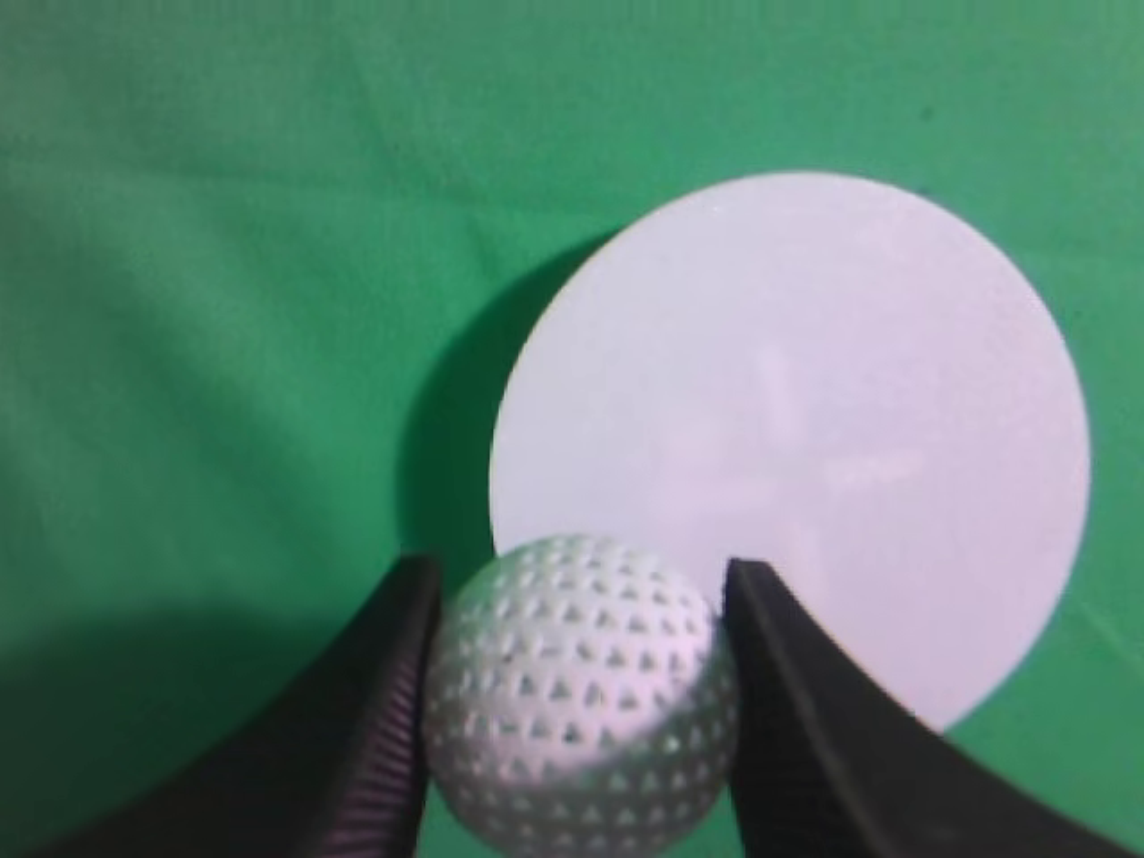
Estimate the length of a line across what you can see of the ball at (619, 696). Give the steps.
Physical size ≈ 3.4 cm
Edges: (428, 696), (735, 696)
Size in the image = 735 - 428 = 307 px
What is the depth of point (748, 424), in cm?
17.9
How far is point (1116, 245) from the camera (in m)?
0.183
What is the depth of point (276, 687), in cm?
20.0
